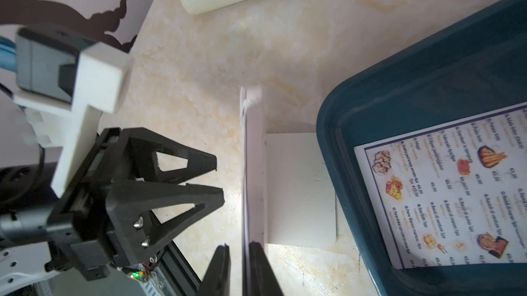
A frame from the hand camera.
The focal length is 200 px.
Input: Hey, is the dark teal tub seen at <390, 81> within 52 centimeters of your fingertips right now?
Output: yes
